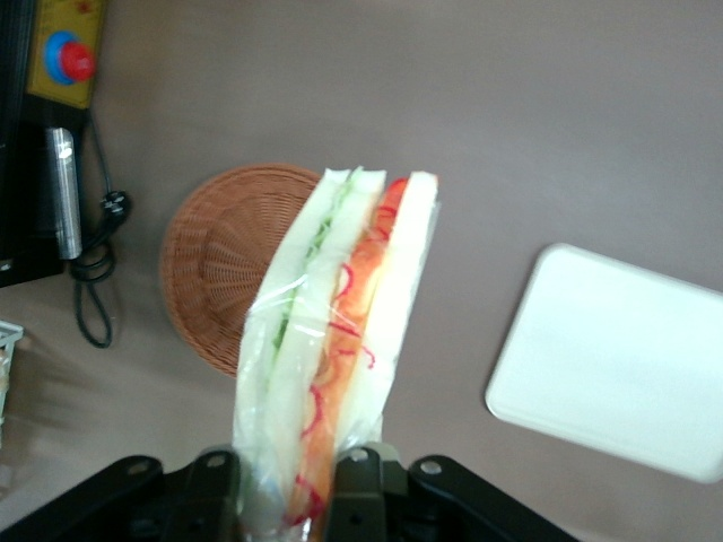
1. How far is the spot at pixel (493,332) from me, looking through this camera?
62.6 cm.
2. How far is the spot at pixel (60,479) from me, looking through this camera?
69.4 cm.
3. How far is the spot at pixel (376,490) from me, looking through this camera?
9.9 cm.
4. How far is the spot at pixel (477,127) from me, looking through this camera?
57.6 cm.
